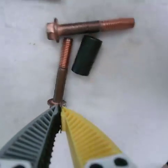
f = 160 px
the black sleeve at (87, 55) longest visible dimension ... 4.1 cm
the black sleeve at (87, 55)_width ... 2.0 cm
measured depth of the copper bolt at (60, 71) ... 17.3 cm
line length the copper bolt at (60, 71) to the black sleeve at (87, 55) ... 3.5 cm
